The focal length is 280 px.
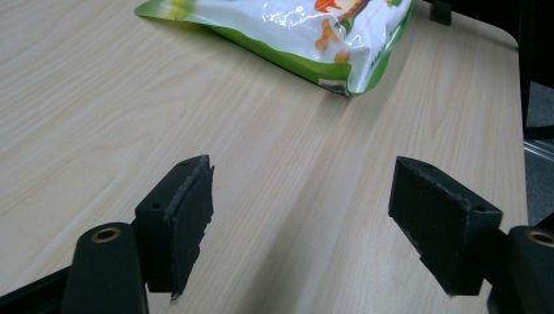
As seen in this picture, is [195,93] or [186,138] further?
[195,93]

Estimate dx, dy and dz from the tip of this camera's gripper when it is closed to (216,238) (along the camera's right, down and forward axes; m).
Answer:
(-0.041, 0.034, 0.032)

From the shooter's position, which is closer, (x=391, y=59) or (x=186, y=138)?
(x=186, y=138)

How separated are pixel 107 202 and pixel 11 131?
7.8 centimetres

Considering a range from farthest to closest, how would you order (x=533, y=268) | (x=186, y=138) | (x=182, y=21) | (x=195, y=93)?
(x=182, y=21)
(x=195, y=93)
(x=186, y=138)
(x=533, y=268)

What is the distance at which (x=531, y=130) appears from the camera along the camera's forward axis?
1095mm

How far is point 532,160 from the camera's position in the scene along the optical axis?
105.7 centimetres

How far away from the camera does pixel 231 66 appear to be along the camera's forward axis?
0.715 ft

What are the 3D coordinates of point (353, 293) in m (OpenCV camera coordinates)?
(0.038, 0.067, 0.139)

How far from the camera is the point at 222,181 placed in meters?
0.164

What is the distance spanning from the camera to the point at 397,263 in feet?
0.493

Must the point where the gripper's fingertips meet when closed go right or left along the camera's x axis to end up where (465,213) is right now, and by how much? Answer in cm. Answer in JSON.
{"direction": "right", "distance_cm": 3.6}

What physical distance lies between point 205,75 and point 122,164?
0.088 m

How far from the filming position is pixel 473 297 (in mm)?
142

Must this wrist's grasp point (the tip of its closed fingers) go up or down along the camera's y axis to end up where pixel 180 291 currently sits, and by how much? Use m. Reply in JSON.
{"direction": "down", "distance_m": 0.027}

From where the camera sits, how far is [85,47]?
21.0cm

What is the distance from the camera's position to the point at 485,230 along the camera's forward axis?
6.8 centimetres

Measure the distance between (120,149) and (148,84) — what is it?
56 mm

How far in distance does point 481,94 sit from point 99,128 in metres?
0.291

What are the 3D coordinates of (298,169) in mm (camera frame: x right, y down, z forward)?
(13, 7, 175)

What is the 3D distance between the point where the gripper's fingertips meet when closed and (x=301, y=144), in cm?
7.4

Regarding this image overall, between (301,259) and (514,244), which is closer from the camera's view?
(514,244)

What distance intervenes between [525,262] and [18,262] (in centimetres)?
18.5

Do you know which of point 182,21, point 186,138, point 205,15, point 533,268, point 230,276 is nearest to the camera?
point 533,268

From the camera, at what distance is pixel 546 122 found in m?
1.174

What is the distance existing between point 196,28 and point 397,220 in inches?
8.73

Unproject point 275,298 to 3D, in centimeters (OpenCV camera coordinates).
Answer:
(-0.1, 6.7, 13.4)
